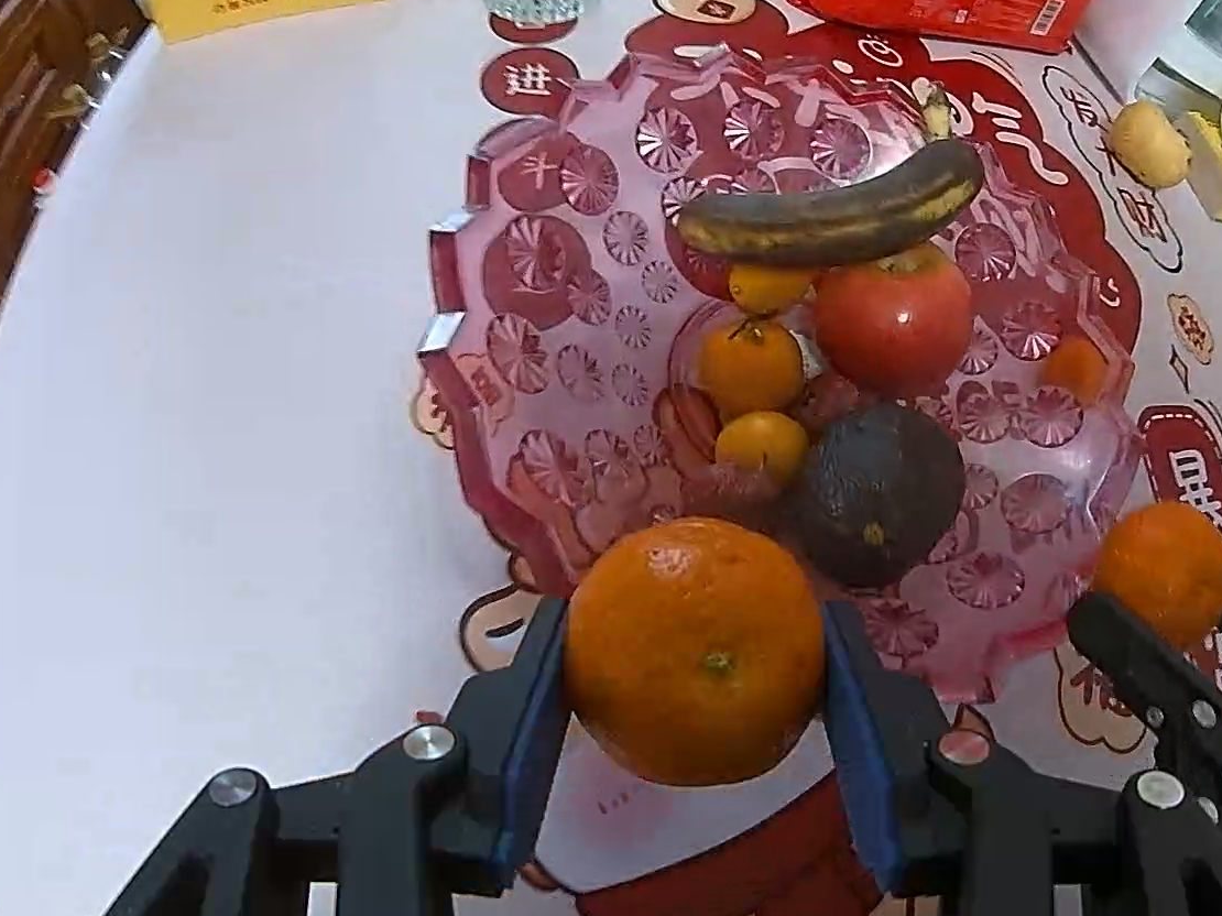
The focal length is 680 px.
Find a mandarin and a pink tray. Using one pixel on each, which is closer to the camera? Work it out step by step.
Mandarin: pixel (693, 662), depth ~ 9.5 cm
Pink tray: pixel (558, 353), depth ~ 23.7 cm
Comparison: 9.5 < 23.7
Answer: mandarin
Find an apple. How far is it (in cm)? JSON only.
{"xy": [895, 318], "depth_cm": 24.1}
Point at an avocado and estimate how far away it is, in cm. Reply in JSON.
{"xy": [876, 492], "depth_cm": 19.7}
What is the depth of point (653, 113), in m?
0.260
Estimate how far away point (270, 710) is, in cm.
19.9
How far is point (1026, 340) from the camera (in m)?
0.274
